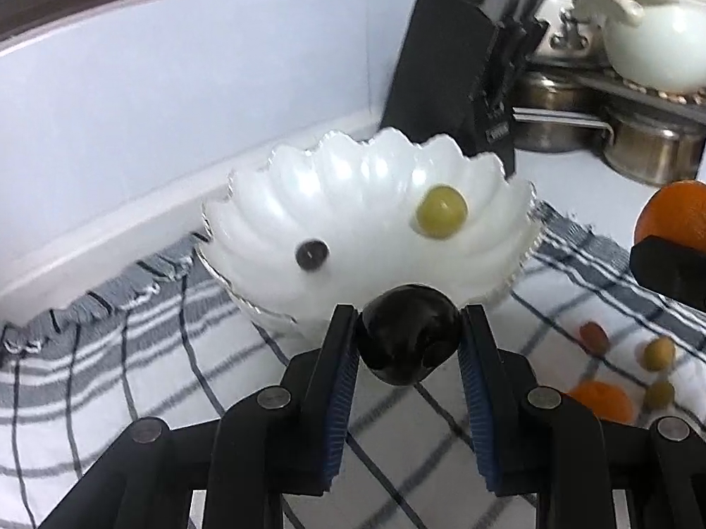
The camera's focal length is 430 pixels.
If the true camera distance of the green grape at (443, 211) were mistakenly recorded as the distance of the dark plum, would the recorded value for the dark plum be too low or too high? Answer: too high
If a lidar swept both from the same distance, which of the dark plum or the green grape at (443, 211) would it hit with more beams? Answer: the green grape
If the green grape at (443, 211) were nudged slightly to the left in the image, would the gap between it and the small dark grape at (313, 253) in the photo shrink? Answer: yes
Is the statement that the dark plum outsizes the green grape at (443, 211) in real life untrue? Answer: yes
Cutting a taut straight cable from the camera to each object, which object, the small dark grape at (313, 253) or the dark plum, gets the shorter cable? Answer: the dark plum
Looking at this photo, which side of the small dark grape at (313, 253) holds the green grape at (443, 211), left or right? Answer: right
